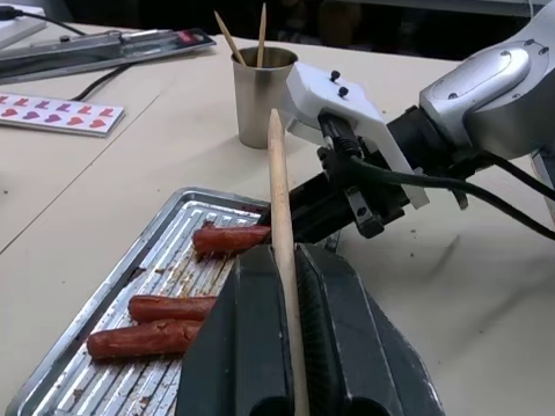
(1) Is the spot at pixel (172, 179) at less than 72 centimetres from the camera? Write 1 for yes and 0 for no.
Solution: 1
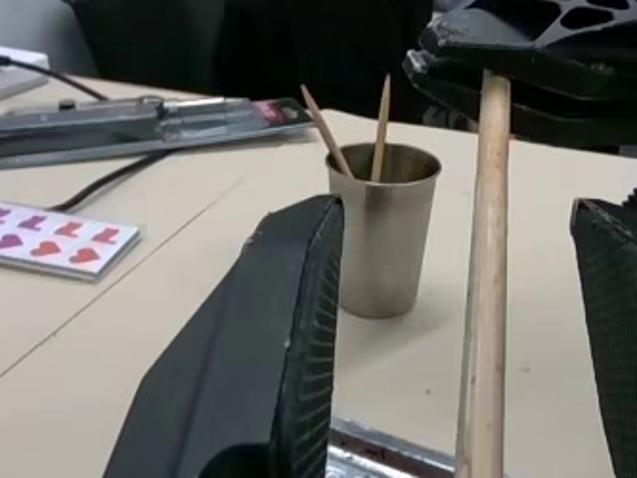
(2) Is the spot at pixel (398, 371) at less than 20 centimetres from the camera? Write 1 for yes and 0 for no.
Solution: 0
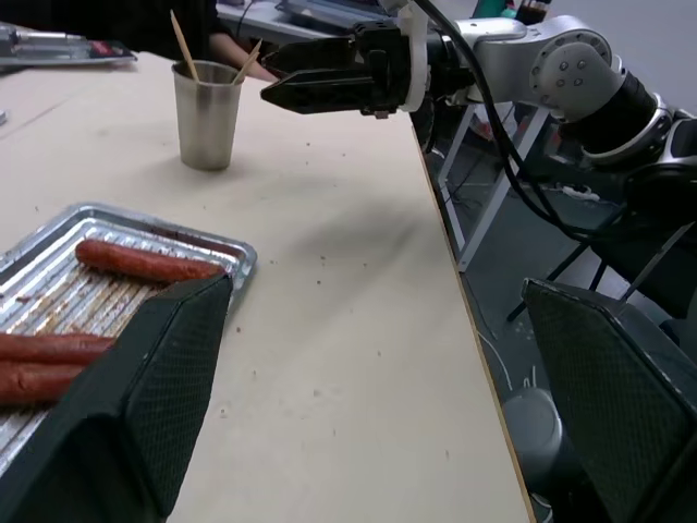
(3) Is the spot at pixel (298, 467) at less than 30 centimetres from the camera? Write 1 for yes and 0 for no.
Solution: 1
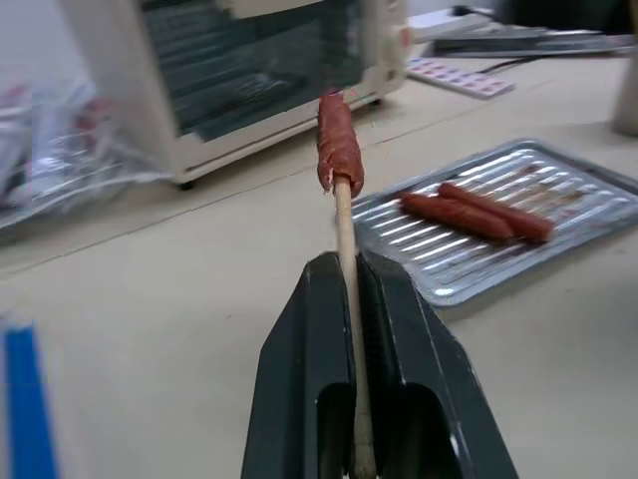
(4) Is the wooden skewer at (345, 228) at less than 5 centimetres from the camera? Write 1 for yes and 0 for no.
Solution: 0
